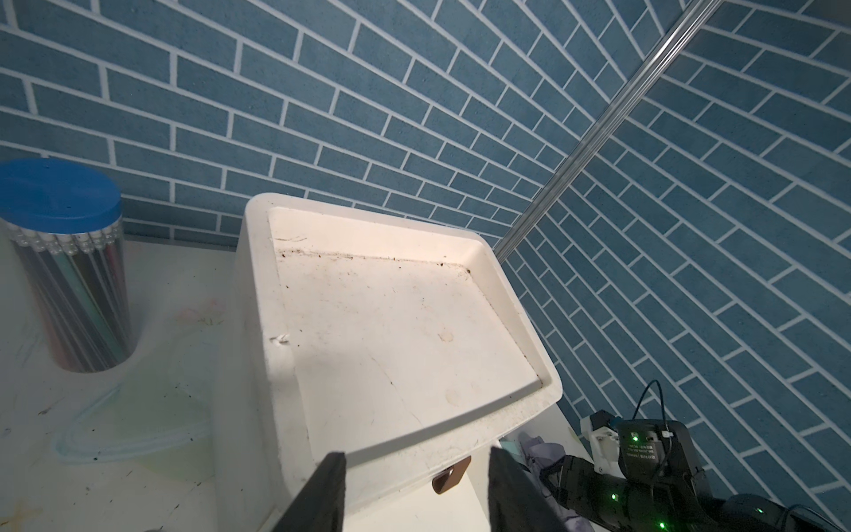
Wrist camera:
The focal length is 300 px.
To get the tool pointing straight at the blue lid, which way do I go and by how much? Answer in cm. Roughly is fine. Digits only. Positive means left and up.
(25, 4)
